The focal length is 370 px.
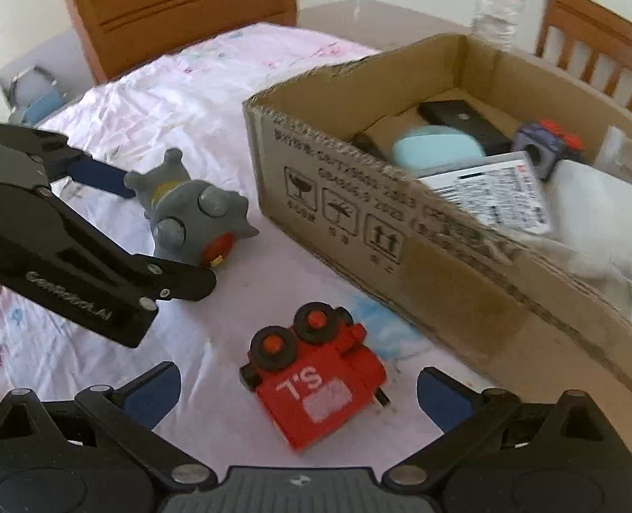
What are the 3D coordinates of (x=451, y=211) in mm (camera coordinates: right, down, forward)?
(45, -15, 117)

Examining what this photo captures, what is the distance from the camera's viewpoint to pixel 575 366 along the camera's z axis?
0.106 m

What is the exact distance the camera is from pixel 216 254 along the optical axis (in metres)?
0.183

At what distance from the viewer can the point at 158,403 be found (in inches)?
4.08

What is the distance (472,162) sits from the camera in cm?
18.5

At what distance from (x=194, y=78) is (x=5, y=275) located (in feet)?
1.062

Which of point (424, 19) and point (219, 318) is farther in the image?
point (424, 19)

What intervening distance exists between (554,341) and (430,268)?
0.057 meters

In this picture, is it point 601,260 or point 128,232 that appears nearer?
point 601,260

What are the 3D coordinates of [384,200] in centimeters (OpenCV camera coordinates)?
(2.6, -2.1, 13.6)

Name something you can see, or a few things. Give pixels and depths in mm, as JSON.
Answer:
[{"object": "red train car", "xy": [317, 379], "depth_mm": 131}, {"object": "grey dog", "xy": [189, 210], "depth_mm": 172}]

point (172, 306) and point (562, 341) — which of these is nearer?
point (562, 341)

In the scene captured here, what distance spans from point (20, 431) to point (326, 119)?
210 mm

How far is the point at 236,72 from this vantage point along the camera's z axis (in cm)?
34.9

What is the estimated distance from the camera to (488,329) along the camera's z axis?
134 mm

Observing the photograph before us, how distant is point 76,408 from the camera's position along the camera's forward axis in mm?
71

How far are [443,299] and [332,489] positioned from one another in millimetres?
109

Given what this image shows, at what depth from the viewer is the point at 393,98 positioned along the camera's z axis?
252 mm
